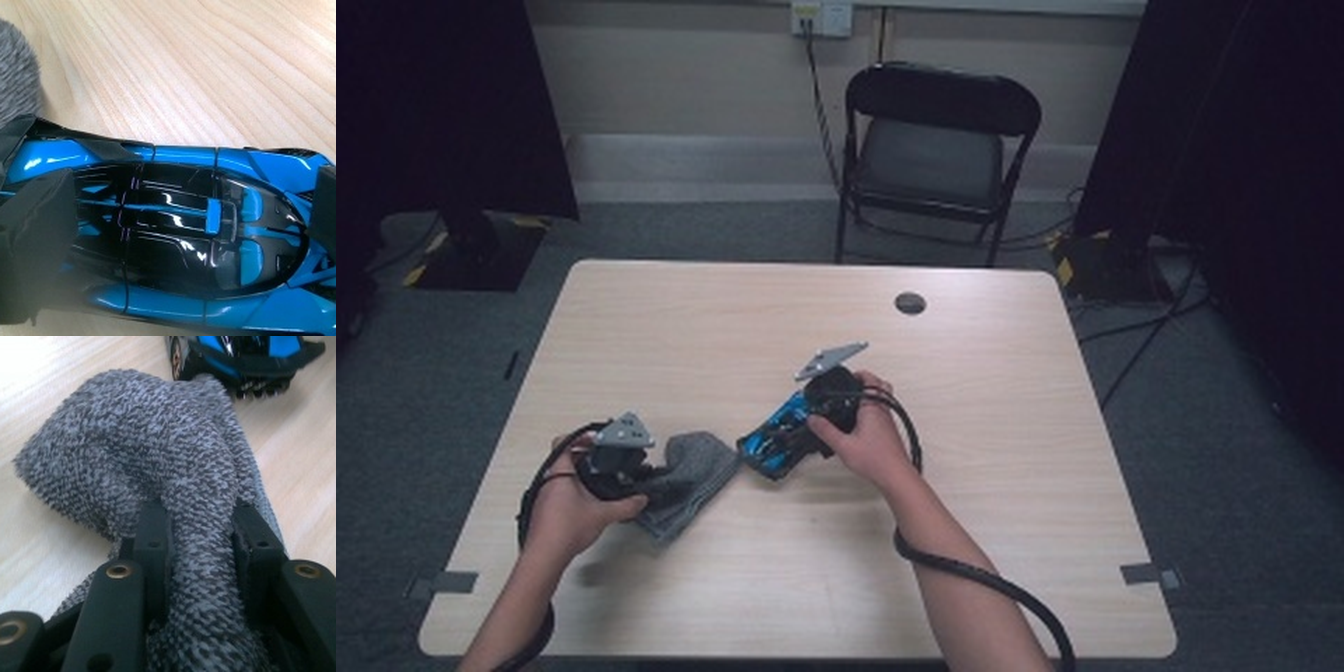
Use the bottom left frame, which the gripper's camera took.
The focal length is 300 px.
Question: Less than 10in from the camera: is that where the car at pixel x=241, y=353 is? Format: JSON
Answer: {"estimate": true}

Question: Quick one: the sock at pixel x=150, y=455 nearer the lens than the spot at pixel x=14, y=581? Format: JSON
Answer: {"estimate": true}

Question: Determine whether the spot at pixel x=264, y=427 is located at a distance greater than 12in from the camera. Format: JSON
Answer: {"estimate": false}

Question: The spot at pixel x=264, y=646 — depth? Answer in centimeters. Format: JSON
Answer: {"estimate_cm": 7.1}

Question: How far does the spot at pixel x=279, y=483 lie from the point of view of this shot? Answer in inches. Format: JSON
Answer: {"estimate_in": 5.9}

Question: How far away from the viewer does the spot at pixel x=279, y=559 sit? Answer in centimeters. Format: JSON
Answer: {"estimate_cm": 7.0}

